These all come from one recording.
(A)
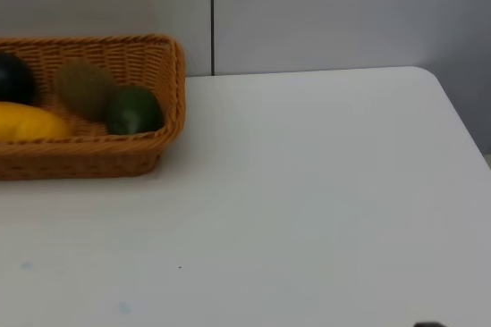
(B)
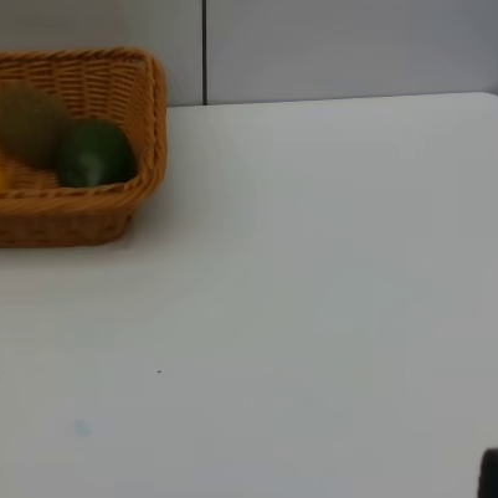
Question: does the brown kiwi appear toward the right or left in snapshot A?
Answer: left

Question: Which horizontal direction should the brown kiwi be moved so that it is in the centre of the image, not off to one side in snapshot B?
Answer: right

